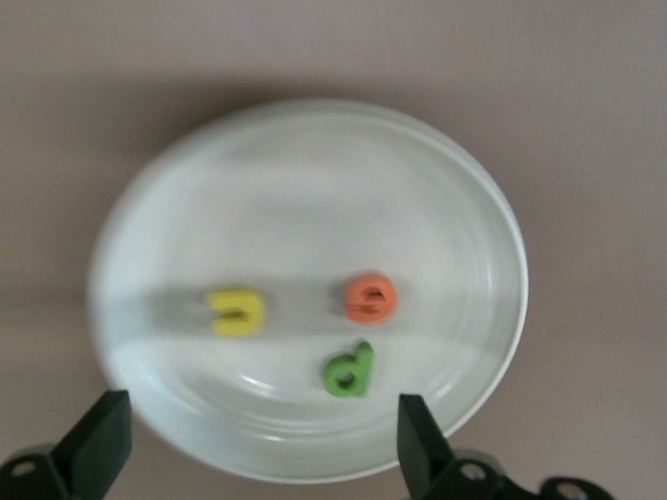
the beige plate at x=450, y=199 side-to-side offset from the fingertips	Right: 0.082 m
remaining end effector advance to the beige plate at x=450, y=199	0.056 m
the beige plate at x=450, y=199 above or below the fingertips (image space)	Above
